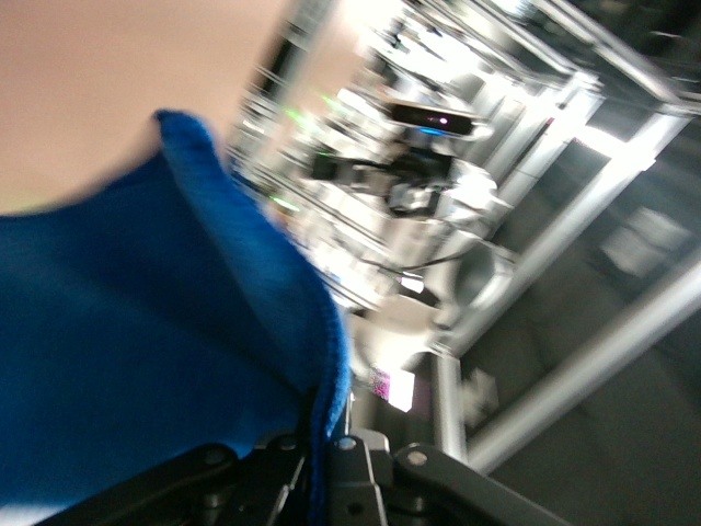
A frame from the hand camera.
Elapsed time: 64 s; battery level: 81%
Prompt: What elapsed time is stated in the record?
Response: 64 s

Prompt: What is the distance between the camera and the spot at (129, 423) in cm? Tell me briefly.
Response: The z-distance from the camera to the spot at (129, 423) is 15.2 cm.

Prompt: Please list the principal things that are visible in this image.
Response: Blue cloth, black gripper, metal frame, camera-like device, lights

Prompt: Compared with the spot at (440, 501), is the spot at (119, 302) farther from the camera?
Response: Yes.

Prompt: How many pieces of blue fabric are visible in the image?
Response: There is one piece of blue fabric.

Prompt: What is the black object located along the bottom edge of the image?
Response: It is the black gripper of the device carrying the camera.

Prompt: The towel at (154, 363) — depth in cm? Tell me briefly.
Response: The towel at (154, 363) is at a depth of 16.0 cm.

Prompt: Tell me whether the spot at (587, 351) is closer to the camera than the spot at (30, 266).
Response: No.

